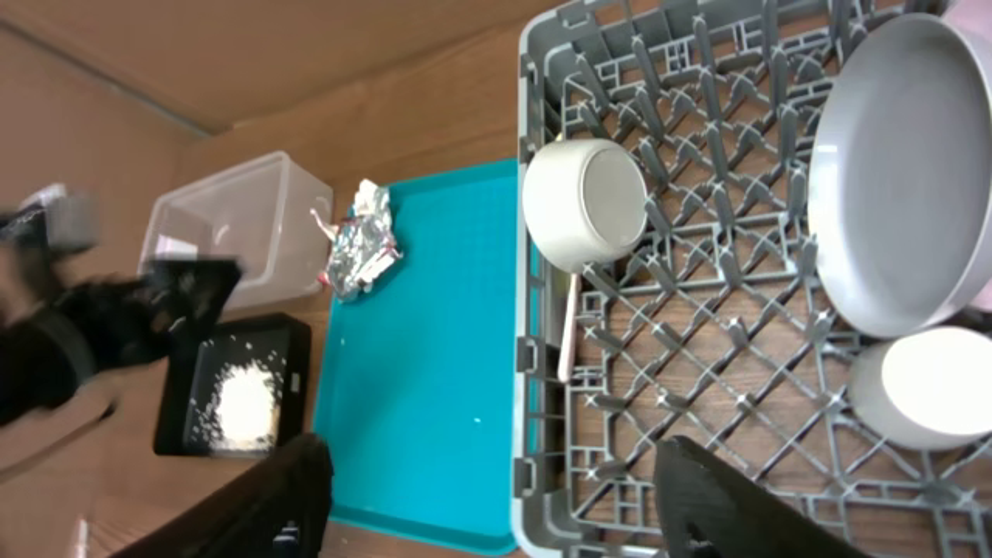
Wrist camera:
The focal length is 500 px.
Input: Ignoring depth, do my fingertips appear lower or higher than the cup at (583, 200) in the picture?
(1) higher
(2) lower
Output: (2) lower
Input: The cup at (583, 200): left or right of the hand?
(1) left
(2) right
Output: (2) right
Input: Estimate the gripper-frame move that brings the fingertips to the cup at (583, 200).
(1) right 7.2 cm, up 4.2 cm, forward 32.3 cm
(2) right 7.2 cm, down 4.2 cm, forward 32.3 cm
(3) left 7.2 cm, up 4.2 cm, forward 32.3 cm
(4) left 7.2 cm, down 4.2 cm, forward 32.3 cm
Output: (2) right 7.2 cm, down 4.2 cm, forward 32.3 cm
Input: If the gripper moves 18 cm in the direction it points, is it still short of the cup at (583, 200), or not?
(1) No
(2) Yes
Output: (2) Yes
